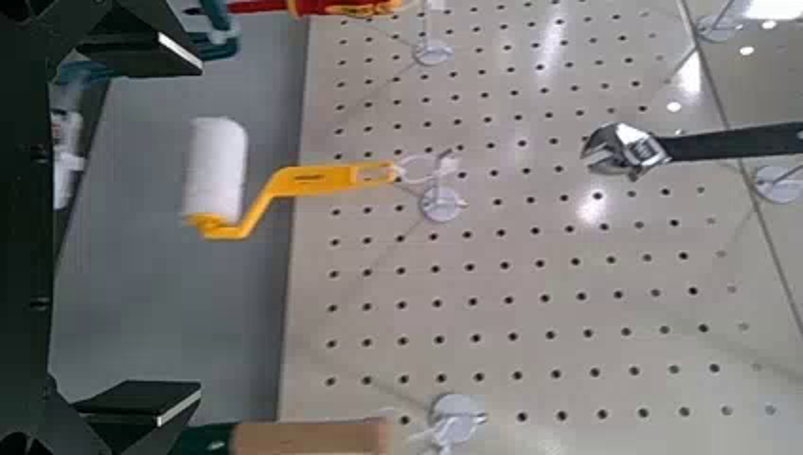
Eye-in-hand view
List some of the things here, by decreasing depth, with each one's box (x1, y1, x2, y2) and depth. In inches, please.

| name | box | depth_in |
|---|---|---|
| white pegboard hook | [413, 0, 455, 66] | 16.8 |
| white pegboard hook | [697, 0, 742, 44] | 15.9 |
| white pegboard hook | [394, 150, 468, 224] | 14.2 |
| white pegboard hook | [754, 165, 803, 205] | 13.5 |
| white pegboard hook | [415, 394, 489, 455] | 11.9 |
| yellow paint roller | [184, 118, 396, 241] | 11.1 |

